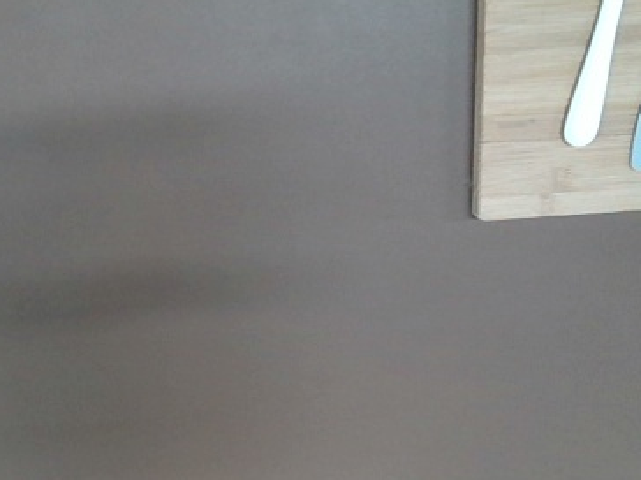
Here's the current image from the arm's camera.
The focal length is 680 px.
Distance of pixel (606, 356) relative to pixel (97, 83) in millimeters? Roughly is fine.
433 mm

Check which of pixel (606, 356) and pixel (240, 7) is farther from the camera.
pixel (606, 356)

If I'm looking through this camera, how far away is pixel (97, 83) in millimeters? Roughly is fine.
459 mm

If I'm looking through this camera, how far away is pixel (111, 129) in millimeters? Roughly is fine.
467 mm

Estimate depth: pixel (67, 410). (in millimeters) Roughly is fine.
517 mm

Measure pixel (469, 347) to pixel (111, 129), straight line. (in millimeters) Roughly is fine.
312 mm

